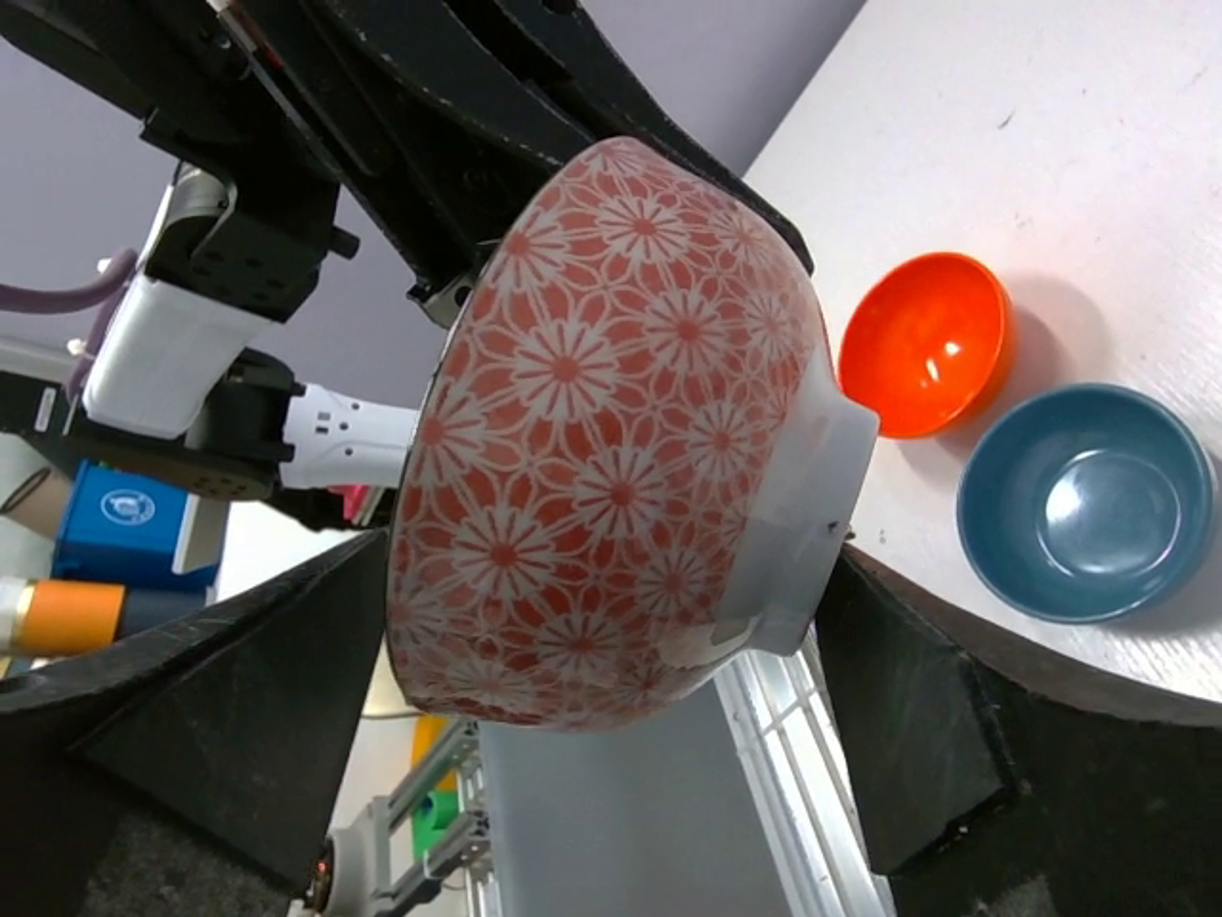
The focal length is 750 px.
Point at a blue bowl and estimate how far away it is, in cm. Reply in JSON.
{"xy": [1089, 486], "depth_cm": 38.4}
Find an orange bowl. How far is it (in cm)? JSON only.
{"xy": [927, 352], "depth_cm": 46.9}
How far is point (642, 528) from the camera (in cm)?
10.0
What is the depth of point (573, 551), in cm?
9.8
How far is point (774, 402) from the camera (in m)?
0.11
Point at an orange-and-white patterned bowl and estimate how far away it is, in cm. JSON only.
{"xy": [634, 472], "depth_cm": 9.9}
